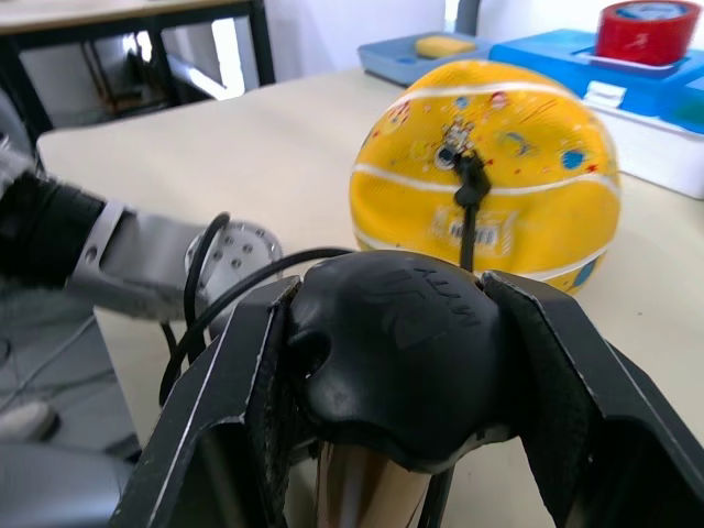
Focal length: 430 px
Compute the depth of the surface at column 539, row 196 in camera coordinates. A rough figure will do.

about 23 cm

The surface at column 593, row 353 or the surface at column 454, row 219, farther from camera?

the surface at column 454, row 219

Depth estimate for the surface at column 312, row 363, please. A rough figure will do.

about 7 cm

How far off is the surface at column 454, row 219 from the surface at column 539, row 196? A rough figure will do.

about 5 cm

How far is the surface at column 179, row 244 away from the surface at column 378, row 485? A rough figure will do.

about 21 cm

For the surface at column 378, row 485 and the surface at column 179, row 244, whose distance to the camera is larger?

the surface at column 179, row 244

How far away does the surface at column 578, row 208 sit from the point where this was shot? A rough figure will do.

about 22 cm

